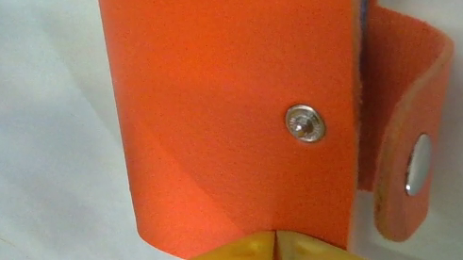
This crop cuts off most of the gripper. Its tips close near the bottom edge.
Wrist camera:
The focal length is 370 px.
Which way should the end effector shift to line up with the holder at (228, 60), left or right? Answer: For the holder at (228, 60), it's left.
